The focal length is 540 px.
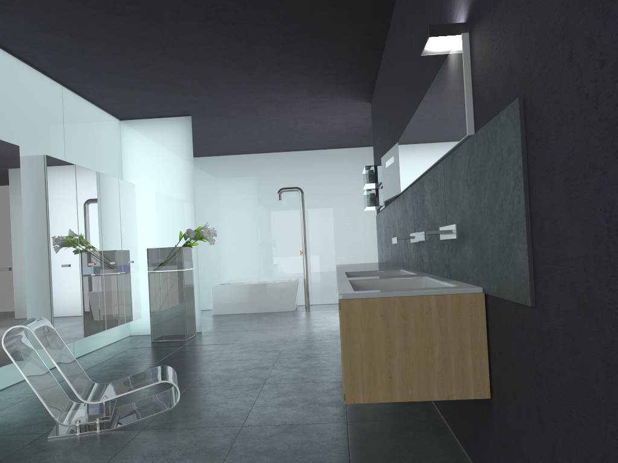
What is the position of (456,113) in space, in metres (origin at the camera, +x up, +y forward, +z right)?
(0.72, 2.96, 0.82)

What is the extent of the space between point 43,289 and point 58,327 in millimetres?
476

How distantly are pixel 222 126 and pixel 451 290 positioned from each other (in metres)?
8.32

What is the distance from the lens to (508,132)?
218cm

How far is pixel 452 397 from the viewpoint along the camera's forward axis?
2.69 meters

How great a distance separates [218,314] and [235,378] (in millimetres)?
6367

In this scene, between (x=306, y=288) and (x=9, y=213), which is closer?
(x=9, y=213)

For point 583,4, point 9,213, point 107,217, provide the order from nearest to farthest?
point 583,4
point 9,213
point 107,217

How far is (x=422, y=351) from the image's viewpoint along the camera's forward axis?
8.84 feet

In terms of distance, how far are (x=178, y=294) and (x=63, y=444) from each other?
4.64m

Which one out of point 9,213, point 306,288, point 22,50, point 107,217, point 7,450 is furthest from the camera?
point 306,288

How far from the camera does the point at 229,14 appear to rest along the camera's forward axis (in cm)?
549

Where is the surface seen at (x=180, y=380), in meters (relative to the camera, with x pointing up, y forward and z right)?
(-1.47, 5.73, -1.37)

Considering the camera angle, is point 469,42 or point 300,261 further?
point 300,261

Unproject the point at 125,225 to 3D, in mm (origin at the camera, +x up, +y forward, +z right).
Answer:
(272, 8356, -2860)

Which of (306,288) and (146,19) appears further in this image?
(306,288)

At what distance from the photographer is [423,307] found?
2697mm

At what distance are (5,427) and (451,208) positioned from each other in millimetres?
3929

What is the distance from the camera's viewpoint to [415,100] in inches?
178

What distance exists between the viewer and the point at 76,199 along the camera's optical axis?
6780 mm

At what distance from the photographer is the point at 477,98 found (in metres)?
2.66

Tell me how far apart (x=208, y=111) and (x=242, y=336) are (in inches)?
151

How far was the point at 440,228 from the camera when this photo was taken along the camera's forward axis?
3602 mm
